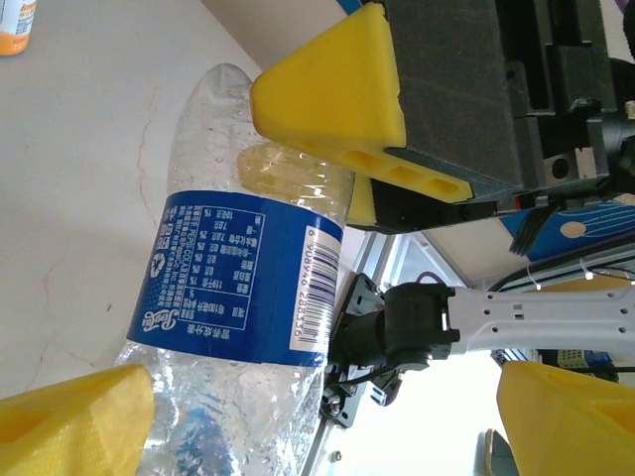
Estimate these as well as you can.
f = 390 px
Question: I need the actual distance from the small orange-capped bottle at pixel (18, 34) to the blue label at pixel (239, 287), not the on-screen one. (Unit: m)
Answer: 0.374 meters.

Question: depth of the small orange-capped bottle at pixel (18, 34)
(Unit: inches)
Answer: 12.8 inches.

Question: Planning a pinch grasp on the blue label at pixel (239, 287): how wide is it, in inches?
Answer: 2.0 inches.

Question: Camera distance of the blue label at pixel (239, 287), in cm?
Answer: 9.4 centimeters.

